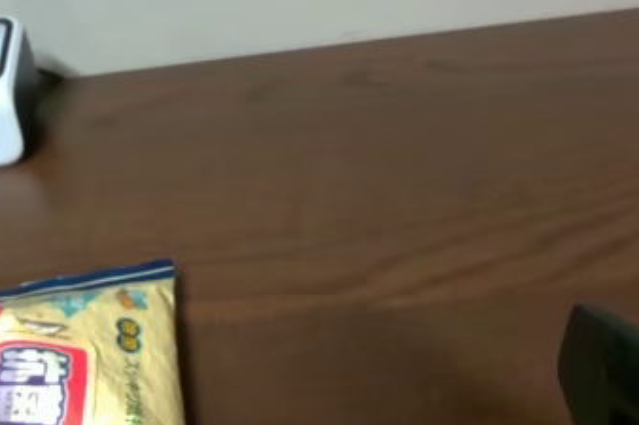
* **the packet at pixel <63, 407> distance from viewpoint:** 23 cm
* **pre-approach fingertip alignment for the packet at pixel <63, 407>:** left by 7 cm; down by 12 cm
